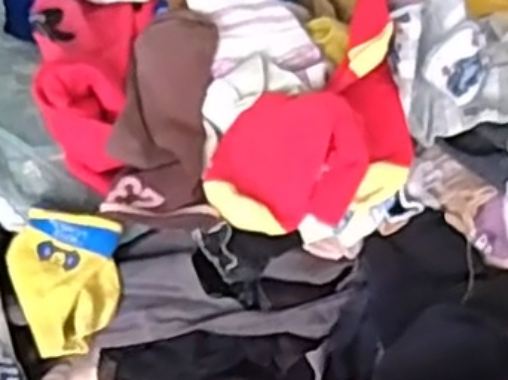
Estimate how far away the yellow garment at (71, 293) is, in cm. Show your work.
Edge pixels: (59, 211), (59, 358)
Physical size ≈ 9.2 cm
Size in pixels = 358 - 211 = 147 px
Focal length ≈ 890 px
Depth = focal length · physical size / size in pixels = 890 · 9.2 / 147 = 55.7 cm
